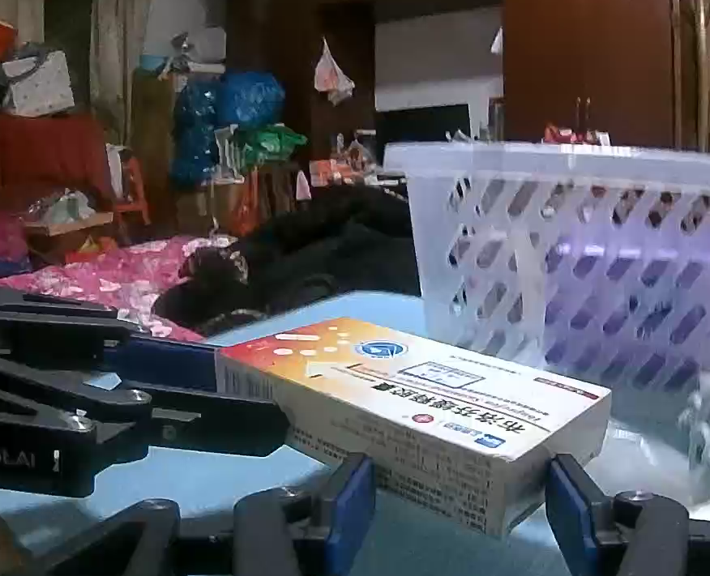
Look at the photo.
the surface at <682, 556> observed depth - 0.07 m.
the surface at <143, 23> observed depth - 3.54 m.
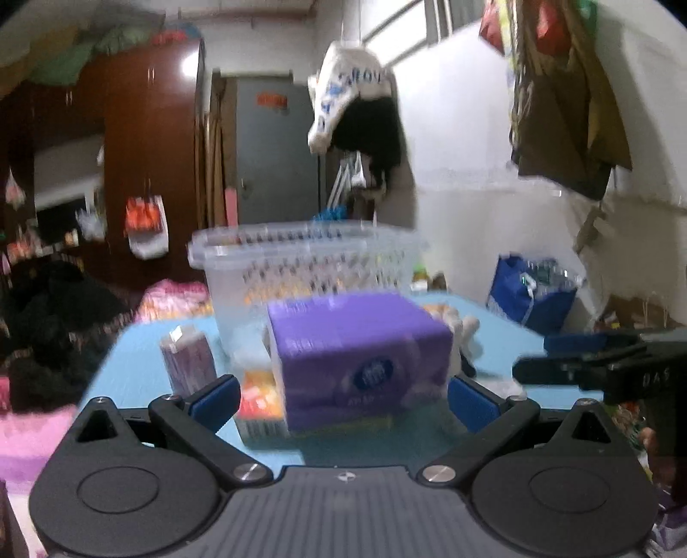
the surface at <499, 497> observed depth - 0.05 m.
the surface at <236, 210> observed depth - 2.58 m.
